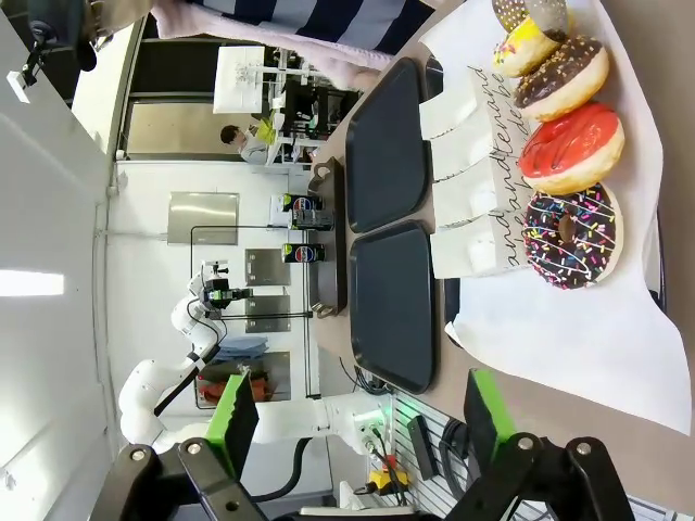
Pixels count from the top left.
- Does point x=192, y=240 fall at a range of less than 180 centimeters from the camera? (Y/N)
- N
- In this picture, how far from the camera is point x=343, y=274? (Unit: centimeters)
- 89.3 centimeters
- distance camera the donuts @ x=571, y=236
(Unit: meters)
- 0.264 meters
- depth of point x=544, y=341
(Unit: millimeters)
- 328 millimeters
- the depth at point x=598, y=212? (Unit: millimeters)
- 241 millimeters
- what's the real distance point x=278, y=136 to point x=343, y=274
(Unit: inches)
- 79.2 inches
